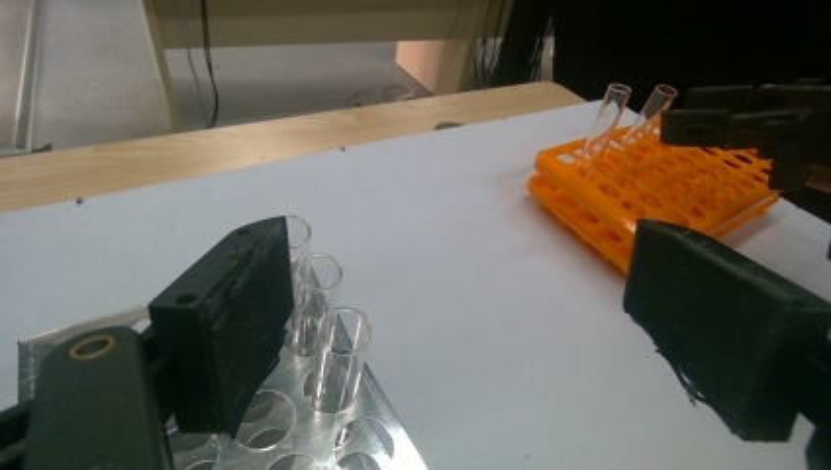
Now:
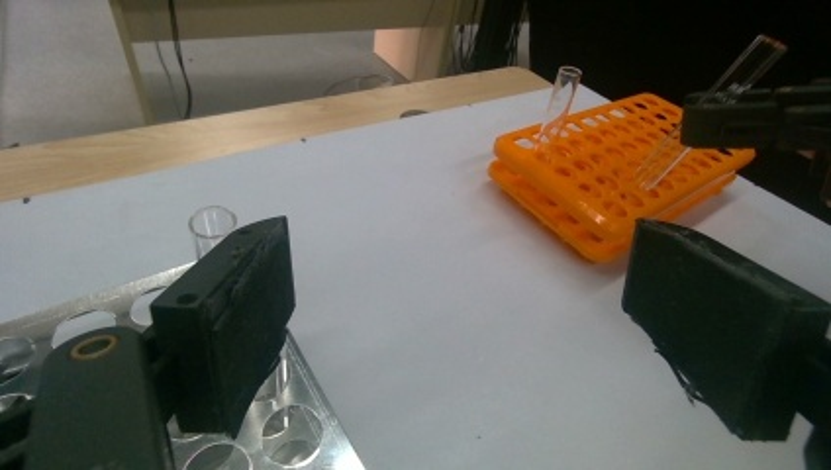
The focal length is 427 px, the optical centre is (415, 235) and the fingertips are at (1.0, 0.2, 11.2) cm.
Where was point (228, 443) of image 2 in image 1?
[302, 453]
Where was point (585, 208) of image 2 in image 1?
[628, 225]
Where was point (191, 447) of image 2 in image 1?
[265, 456]
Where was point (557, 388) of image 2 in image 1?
[602, 407]
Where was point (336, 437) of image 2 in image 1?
[407, 449]
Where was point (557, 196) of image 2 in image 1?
[600, 213]
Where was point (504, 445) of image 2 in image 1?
[552, 465]
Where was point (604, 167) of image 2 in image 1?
[647, 185]
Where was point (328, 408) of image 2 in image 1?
[397, 421]
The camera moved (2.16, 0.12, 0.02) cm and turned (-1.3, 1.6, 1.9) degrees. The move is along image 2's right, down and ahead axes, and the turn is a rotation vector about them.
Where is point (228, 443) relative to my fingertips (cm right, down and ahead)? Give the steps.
In image 1: (302, 453)
Lens distortion: small
Corrected for the turn = (302, 453) rotated by (1.3, -1.6, -1.9) degrees = (298, 446)
Shift in x = 298 - 228 = 70 px
Pixels from centre = 298 - 415 = -117 px
Depth = (focal length * move right - pixels from centre * move ahead) / shift = (427 * 2.16 - (-117) * 0.02) / 70 = (922.32 - (-2.34)) / 70 = 924.66 / 70 = 13.2 cm
Right of the camera = (x - centre x) * depth / focal length = (228 - 415) * 13.2 / 427 = -5.8 cm
Down from the camera = (y - centre y) * depth / focal length = (443 - 235) * 13.2 / 427 = 6.4 cm
Offset = (right, down, depth) - fingertips = (-5.8, 6.4, 13.2) - (1.0, 0.2, 11.2) = (-6.8, 6.2, 2.0) cm
Between the fingers? no
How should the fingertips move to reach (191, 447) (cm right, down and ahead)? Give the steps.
In image 1: (265, 456)
Lens distortion: small
Corrected for the turn = (265, 456) rotated by (1.3, -1.6, -1.9) degrees = (261, 451)
Shift in x = 261 - 191 = 70 px
Pixels from centre = 261 - 415 = -154 px
Depth = (focal length * move right - pixels from centre * move ahead) / shift = (427 * 2.16 - (-154) * 0.02) / 70 = (922.32 - (-3.08)) / 70 = 925.4 / 70 = 13.2 cm
Right of the camera = (x - centre x) * depth / focal length = (191 - 415) * 13.2 / 427 = -6.9 cm
Down from the camera = (y - centre y) * depth / focal length = (447 - 235) * 13.2 / 427 = 6.6 cm
Offset = (right, down, depth) - fingertips = (-6.9, 6.6, 13.2) - (1.0, 0.2, 11.2) = (-7.9, 6.4, 2.0) cm
Between the fingers? no
